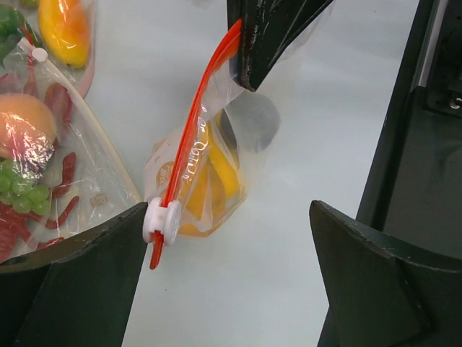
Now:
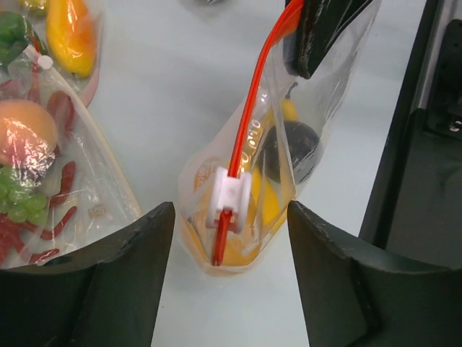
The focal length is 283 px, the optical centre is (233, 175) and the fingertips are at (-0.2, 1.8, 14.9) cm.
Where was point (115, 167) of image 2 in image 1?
[113, 157]
